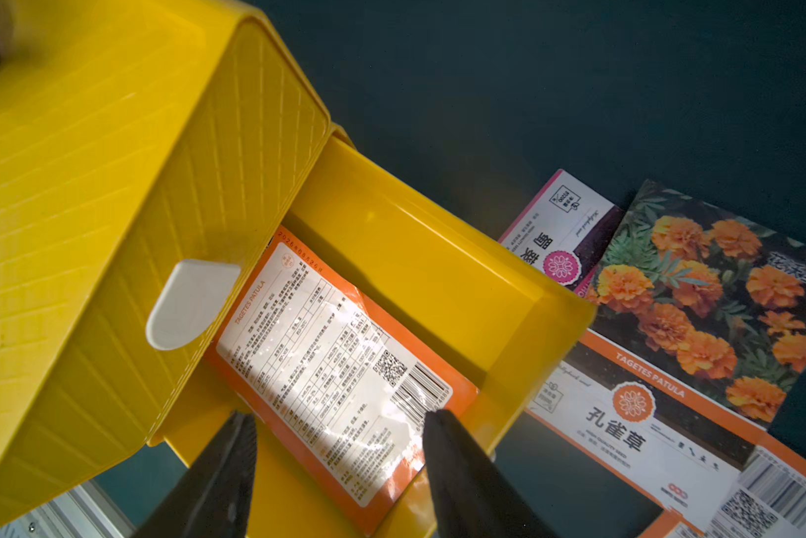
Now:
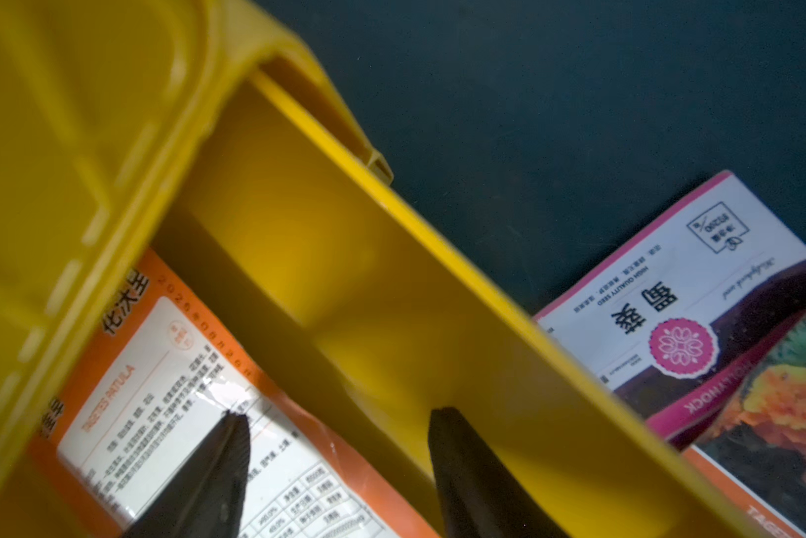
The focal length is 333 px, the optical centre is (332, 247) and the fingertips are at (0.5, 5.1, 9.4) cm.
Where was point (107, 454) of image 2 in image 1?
[248, 334]
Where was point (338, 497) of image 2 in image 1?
[366, 327]
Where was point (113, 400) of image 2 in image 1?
[253, 301]
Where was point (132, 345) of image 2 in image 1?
[263, 270]
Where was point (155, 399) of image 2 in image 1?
[274, 296]
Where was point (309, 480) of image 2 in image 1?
[351, 324]
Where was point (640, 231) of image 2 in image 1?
[526, 206]
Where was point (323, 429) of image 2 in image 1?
[353, 291]
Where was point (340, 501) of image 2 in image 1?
[368, 329]
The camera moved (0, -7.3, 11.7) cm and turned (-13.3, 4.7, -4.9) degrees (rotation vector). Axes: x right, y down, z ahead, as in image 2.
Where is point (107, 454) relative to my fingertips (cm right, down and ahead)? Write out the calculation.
In image 1: (248, 334)
Lens distortion: small
Without the rotation = (248, 334) rotated by (13.3, -4.7, 4.9) degrees = (217, 247)
Shift in y = 247 − 454 = -207 px
Pixels from centre = 247 − 247 = 0 px
Depth = (focal length × move down − pixels from centre × move ahead) / shift = (333 × (-7.3) − 0 × 11.7) / (-207) = (-2430.9 − 0) / (-207) = -2430.9 / (-207) = 11.7 cm
Right of the camera ≈ -7.9 cm
Down from the camera ≈ 6.8 cm
From the fingertips = (right, down, depth) − fingertips = (-7.9, 6.8, 11.7) − (0.5, 5.1, 9.4) = (-8.4, 1.7, 2.3) cm
Between the fingers? no
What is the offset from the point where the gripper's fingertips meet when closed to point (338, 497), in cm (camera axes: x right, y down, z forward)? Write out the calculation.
In image 1: (366, 327)
Lens distortion: small
Without the rotation = (366, 327) rotated by (13.3, -4.7, 4.9) degrees = (334, 249)
Shift in y = 249 − 497 = -248 px
Pixels from centre = 249 − 247 = 2 px
Depth = (focal length × move down − pixels from centre × move ahead) / shift = (333 × (-7.3) − 2 × 11.7) / (-248) = (-2430.9 − 23.4) / (-248) = -2454.3 / (-248) = 9.9 cm
Right of the camera ≈ 0.2 cm
Down from the camera ≈ 6.9 cm
From the fingertips = (right, down, depth) − fingertips = (0.2, 6.9, 9.9) − (0.5, 5.1, 9.4) = (-0.3, 1.8, 0.5) cm
Between the fingers? no
